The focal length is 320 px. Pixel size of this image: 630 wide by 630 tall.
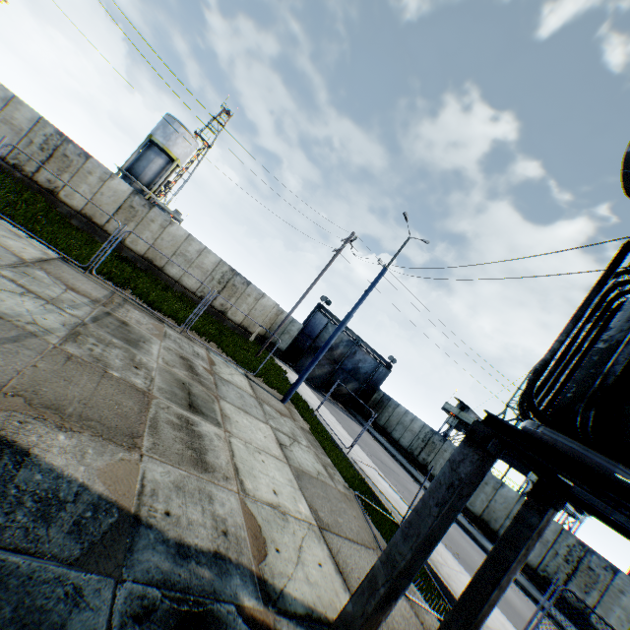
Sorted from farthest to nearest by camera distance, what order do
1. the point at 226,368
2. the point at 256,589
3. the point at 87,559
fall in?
1. the point at 226,368
2. the point at 256,589
3. the point at 87,559

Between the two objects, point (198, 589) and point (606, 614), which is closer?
point (198, 589)

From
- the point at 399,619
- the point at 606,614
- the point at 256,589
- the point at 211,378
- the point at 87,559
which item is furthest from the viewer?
the point at 606,614

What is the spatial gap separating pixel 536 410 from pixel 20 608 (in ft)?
15.9

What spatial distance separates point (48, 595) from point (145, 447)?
99.4 inches

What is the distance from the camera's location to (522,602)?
1302cm

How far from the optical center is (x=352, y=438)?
19500mm

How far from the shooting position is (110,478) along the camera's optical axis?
4066mm

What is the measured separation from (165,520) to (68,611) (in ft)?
4.93

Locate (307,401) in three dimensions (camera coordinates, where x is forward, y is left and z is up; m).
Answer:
(18.38, 0.43, -5.02)

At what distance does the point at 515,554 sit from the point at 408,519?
2185 millimetres

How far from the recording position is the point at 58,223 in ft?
49.7

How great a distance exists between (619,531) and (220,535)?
534 centimetres

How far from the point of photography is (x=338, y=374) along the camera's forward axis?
30.3m

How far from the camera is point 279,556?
16.3ft

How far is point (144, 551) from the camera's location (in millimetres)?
3510

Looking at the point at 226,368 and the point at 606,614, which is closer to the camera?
the point at 226,368

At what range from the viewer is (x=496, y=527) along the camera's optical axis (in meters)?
19.7

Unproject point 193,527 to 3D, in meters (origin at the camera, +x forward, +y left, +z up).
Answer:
(4.30, 1.66, -2.90)

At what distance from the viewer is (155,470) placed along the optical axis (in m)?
4.77

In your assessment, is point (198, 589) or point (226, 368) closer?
point (198, 589)

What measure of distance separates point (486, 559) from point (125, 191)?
21604mm

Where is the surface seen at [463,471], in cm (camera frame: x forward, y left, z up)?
(377, -177, -187)
